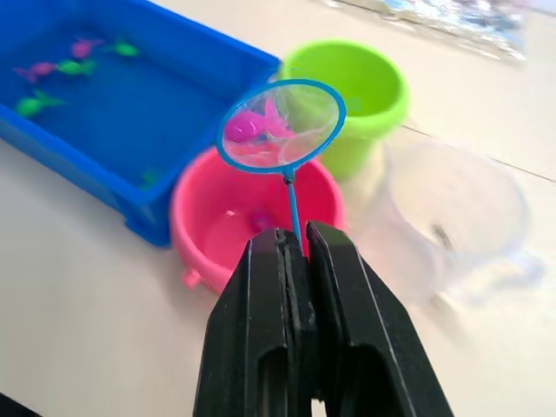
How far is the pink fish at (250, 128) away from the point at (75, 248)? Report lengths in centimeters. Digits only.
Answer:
18.7
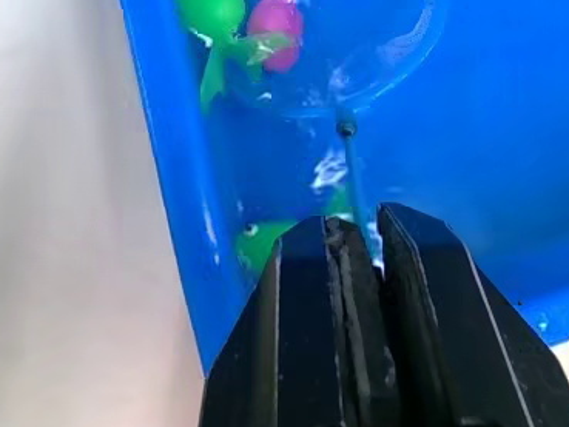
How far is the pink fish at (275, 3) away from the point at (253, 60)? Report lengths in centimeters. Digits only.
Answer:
1.8
